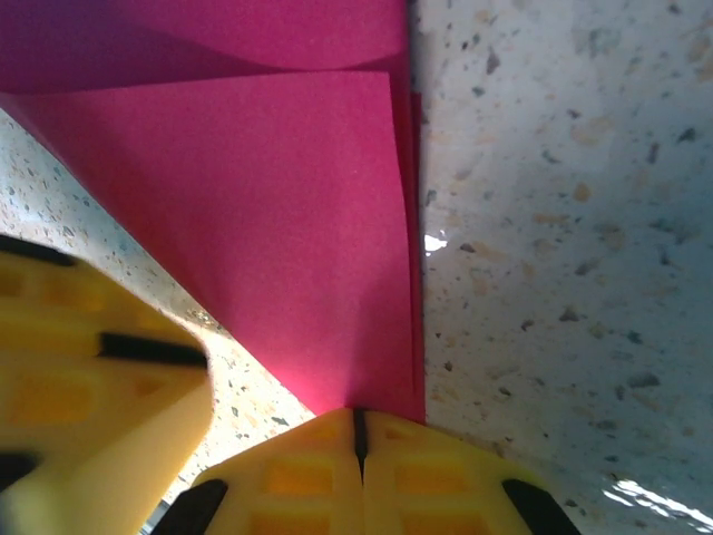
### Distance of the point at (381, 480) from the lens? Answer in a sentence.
The depth of the point at (381, 480) is 6.3cm.

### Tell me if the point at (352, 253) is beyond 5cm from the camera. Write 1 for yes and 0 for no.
1

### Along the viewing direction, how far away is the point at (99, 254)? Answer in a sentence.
The distance between the lens and the point at (99, 254) is 12.5cm.

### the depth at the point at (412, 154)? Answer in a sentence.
The point at (412, 154) sits 6.1cm from the camera.

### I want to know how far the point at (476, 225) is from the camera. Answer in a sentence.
The distance from the camera to the point at (476, 225) is 6.1cm.

